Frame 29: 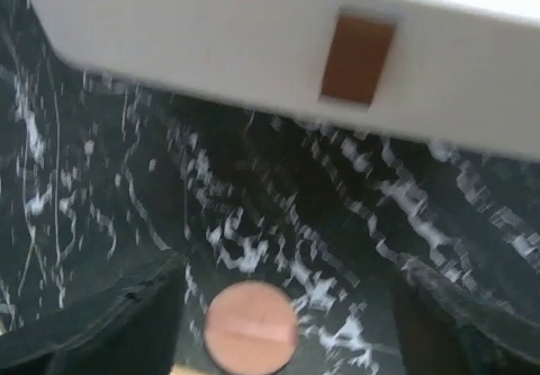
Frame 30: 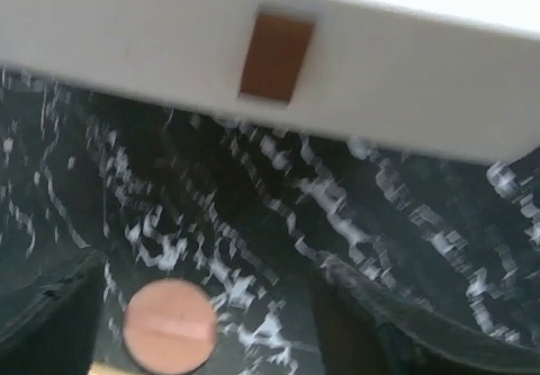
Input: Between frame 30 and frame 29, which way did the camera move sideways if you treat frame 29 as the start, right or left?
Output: right
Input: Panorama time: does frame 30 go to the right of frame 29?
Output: yes
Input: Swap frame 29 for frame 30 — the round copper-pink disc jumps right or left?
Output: left
